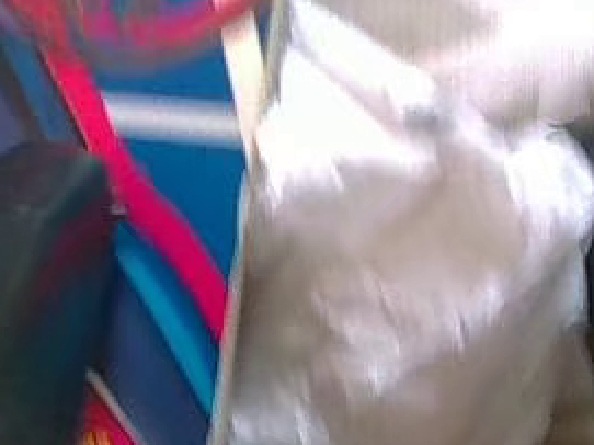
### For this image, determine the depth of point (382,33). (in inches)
4.1

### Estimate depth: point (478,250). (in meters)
0.084

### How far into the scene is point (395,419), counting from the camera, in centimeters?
8.8

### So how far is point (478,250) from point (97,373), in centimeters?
4.3

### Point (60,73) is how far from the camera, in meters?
0.098

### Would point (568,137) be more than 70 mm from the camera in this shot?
yep

